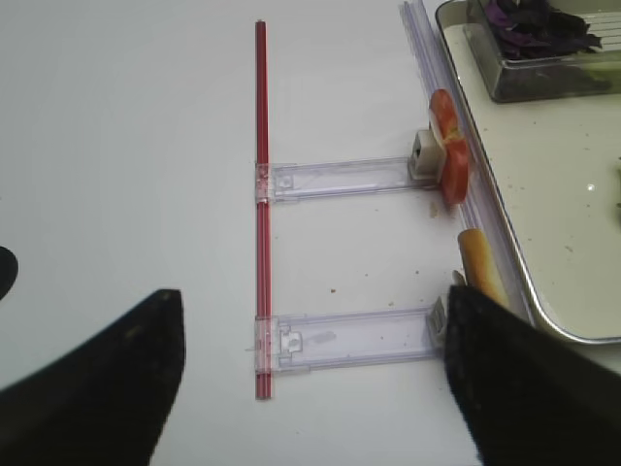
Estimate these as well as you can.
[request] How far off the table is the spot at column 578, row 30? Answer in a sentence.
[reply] Its height is 1.0 inches.
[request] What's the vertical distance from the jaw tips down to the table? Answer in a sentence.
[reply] The drop is 8.3 inches.
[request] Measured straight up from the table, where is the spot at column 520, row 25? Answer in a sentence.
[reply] It's 1.2 inches up.
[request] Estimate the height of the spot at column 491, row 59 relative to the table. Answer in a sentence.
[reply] It's 1.0 inches up.
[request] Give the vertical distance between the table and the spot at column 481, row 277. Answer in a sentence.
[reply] It's 3.3 inches up.
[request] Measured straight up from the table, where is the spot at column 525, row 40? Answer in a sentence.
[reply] Its height is 1.1 inches.
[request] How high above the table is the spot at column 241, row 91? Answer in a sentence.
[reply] It's 0.0 inches up.
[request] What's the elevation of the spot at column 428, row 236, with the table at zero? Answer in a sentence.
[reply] Its height is 0.0 inches.
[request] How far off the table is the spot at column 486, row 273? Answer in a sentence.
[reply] Its height is 3.3 inches.
